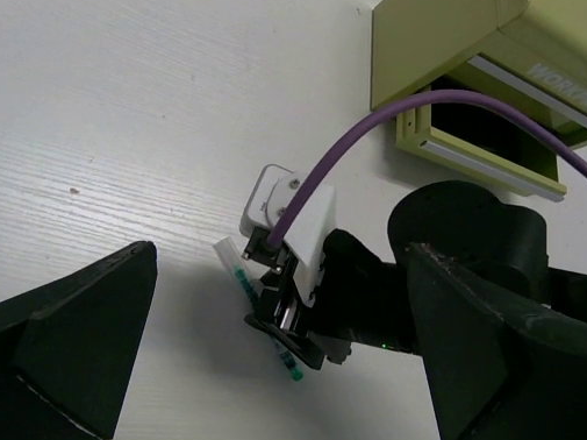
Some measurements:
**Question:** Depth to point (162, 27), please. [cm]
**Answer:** 42.0 cm.

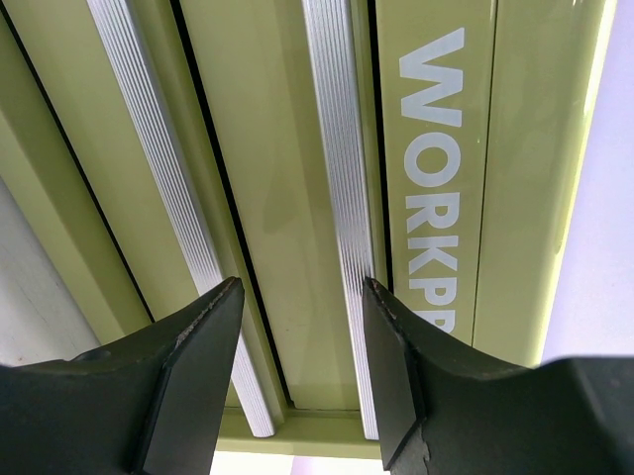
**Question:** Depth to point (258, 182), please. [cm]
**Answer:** 14.6 cm.

